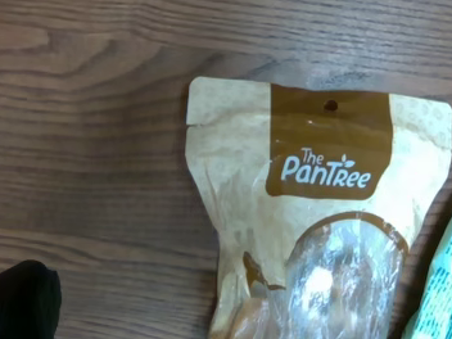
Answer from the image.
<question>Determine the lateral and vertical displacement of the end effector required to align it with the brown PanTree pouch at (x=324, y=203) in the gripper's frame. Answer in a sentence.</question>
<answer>Move the gripper 0.039 m to the right and 0.060 m down.</answer>
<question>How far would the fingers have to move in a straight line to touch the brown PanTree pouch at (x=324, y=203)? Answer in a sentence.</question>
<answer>The brown PanTree pouch at (x=324, y=203) lies roughly 0.139 m from the fingertips.</answer>
